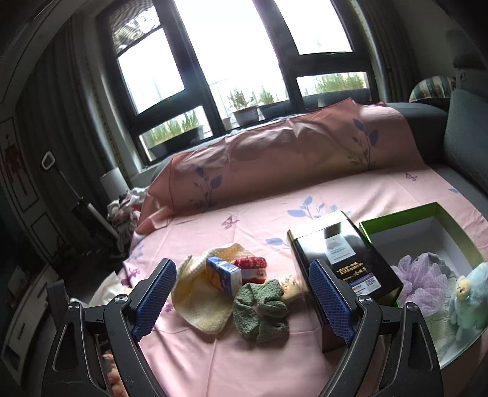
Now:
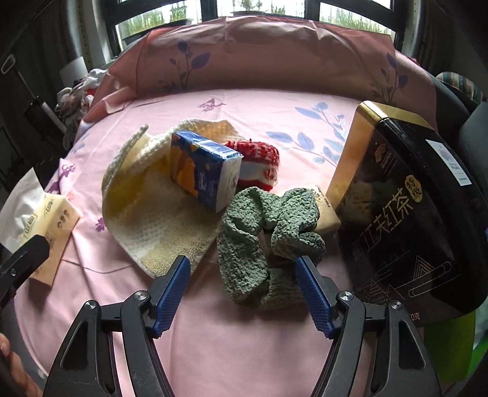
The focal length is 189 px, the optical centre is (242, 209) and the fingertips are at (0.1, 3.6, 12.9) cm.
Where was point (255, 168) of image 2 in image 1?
[251, 271]
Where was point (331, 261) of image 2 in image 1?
[300, 314]
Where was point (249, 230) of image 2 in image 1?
[246, 304]
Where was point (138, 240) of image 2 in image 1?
[194, 314]
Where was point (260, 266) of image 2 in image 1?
[254, 320]
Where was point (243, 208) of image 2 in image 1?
[243, 294]
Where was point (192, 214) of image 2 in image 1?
[222, 299]
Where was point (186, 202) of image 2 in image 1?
[219, 293]
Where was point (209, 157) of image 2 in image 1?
[224, 272]
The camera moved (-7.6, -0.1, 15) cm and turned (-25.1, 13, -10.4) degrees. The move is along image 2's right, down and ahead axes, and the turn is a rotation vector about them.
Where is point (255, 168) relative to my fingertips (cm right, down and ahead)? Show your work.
In image 1: (251, 271)
Lens distortion: small
Corrected for the turn = (251, 271) rotated by (25.1, -13, 10.4) degrees = (204, 183)
Shift in x = 204 - 255 = -51 px
Pixels from centre = 204 - 242 = -38 px
Depth = (focal length * move right - pixels from centre * move ahead) / shift = (189 * (-7.6) - (-38) * 15) / (-51) = (-1436.4 - (-570)) / (-51) = -866.4 / (-51) = 17.0 cm
Right of the camera = (x - centre x) * depth / focal length = (255 - 242) * 17.0 / 189 = 1.2 cm
Down from the camera = (y - centre y) * depth / focal length = (168 - 209) * 17.0 / 189 = -3.7 cm
From the fingertips = (right, down, depth) - fingertips = (1.2, -3.7, 17.0) - (0.1, 3.6, 12.9) = (1.1, -7.3, 4.1) cm
Between the fingers? no
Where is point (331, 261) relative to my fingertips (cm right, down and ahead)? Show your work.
In image 1: (300, 314)
Lens distortion: large, but it has little effect on this depth
Corrected for the turn = (300, 314) rotated by (25.1, -13, 10.4) degrees = (241, 224)
Shift in x = 241 - 331 = -90 px
Pixels from centre = 241 - 242 = -1 px
Depth = (focal length * move right - pixels from centre * move ahead) / shift = (189 * (-7.6) - (-1) * 15) / (-90) = (-1436.4 - (-15)) / (-90) = -1421.4 / (-90) = 15.8 cm
Right of the camera ≈ 8.4 cm
Down from the camera ≈ 4.9 cm
From the fingertips = (right, down, depth) - fingertips = (8.4, 4.9, 15.8) - (0.1, 3.6, 12.9) = (8.3, 1.3, 2.9) cm
Between the fingers? no
